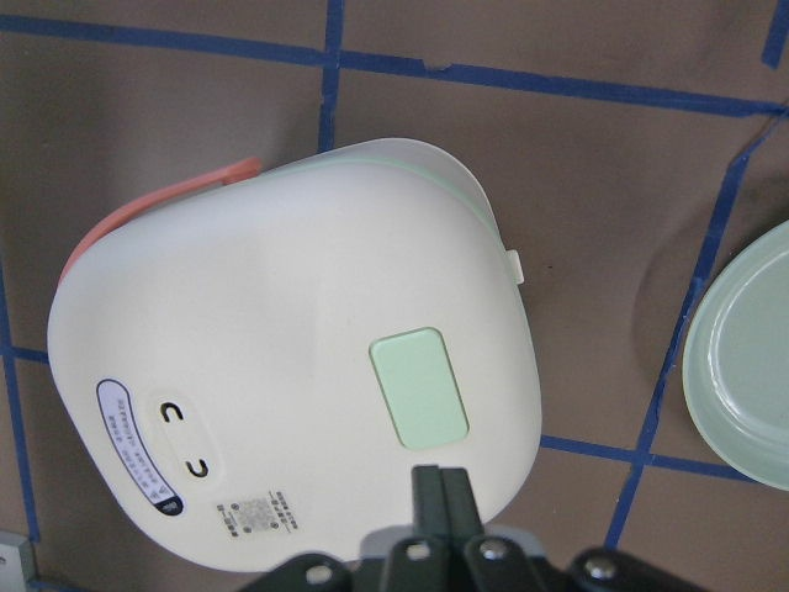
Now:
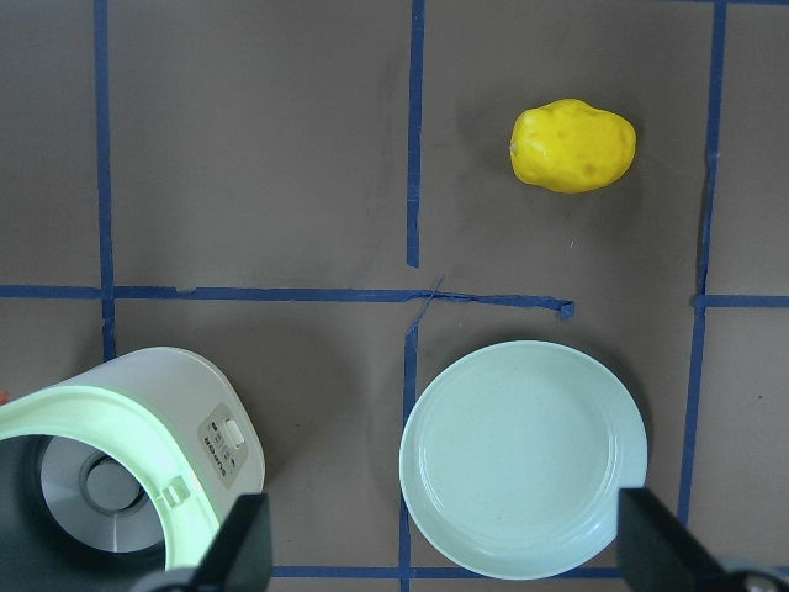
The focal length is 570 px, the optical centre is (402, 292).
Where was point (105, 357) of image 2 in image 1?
[320, 145]
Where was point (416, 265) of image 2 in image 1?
[773, 64]
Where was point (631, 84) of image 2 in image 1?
out of view
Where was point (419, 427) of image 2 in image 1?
[725, 292]
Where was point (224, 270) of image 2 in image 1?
[494, 42]
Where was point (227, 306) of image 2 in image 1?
[489, 95]
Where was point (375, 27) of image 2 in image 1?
out of view
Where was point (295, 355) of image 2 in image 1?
[567, 175]
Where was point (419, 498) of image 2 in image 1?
[697, 380]
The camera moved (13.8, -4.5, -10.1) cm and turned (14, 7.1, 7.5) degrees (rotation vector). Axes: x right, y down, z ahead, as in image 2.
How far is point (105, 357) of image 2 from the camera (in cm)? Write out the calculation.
Match in image 1: (320, 145)
Lens distortion: small
Without the rotation = (320, 145) rotated by (-14, -7.1, -7.5) degrees = (240, 302)
Parallax in x = 240 - 105 = 135 px
Pixels from centre = 240 - 402 = -162 px
Depth = (focal length · move right - pixels from centre · move ahead) / parallax = (570 · 13.8 - (-162) · (-10.1)) / 135 = (7866 - 1636.2) / 135 = 6229.8 / 135 = 46.1 cm
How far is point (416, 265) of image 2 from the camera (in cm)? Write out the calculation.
Match in image 1: (773, 64)
Lens distortion: small
Without the rotation = (773, 64) rotated by (-14, -7.1, -7.5) degrees = (639, 187)
Parallax in x = 639 - 416 = 223 px
Pixels from centre = 639 - 402 = 237 px
Depth = (focal length · move right - pixels from centre · move ahead) / parallax = (570 · 13.8 - 237 · (-10.1)) / 223 = (7866 - (-2393.7)) / 223 = 10259.7 / 223 = 46.0 cm
